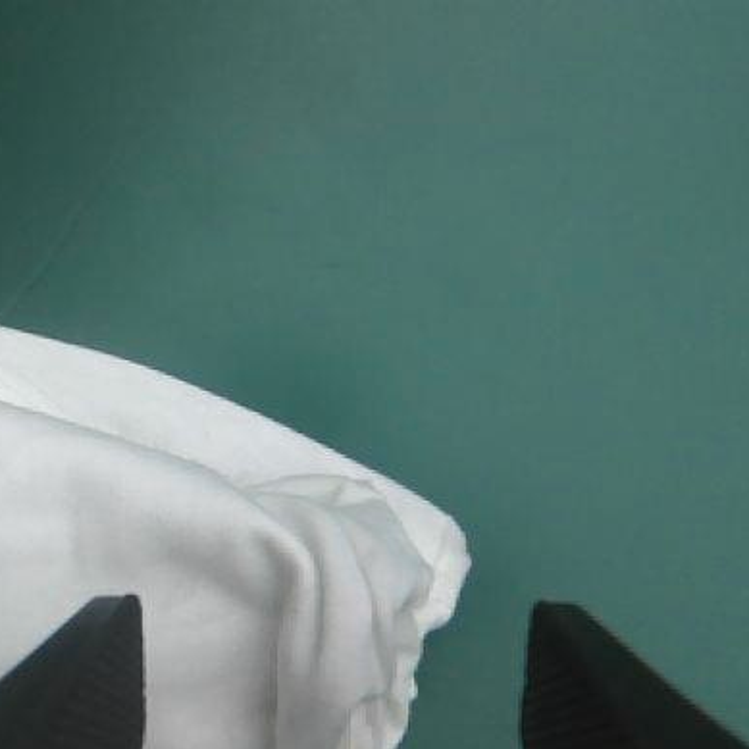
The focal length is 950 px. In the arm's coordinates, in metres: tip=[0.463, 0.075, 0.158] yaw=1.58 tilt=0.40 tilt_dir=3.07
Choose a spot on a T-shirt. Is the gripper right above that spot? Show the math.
T-shirt: at (0, 501)
Where the gripper would land: (315, 585)
Gap right in the picture ≈ -0.056 m
Gap up in the picture ≈ 0.019 m
Picture right, in the arm's axes = (cos(yaw), sin(yaw)) = (cos(1.58), sin(1.58)) = (-0.009, 1.000)
Picture up, in the arm's axes = (-sin(yaw), cos(yaw)) = (-1.000, -0.009)
Move = gap right * picture right + gap up * picture up = -0.056 * (-0.009, 1.000) + 0.019 * (-1.000, -0.009) = (-0.018, -0.056) m
New position = tip + move = (0.463, 0.075) + (-0.018, -0.056) = (0.445, 0.019) m
Length of the move = sqrt((-0.018)^2 + (-0.056)^2) = 0.059 m
Lined up (within 0.02 m)? 0.059 >= 0.02, so no
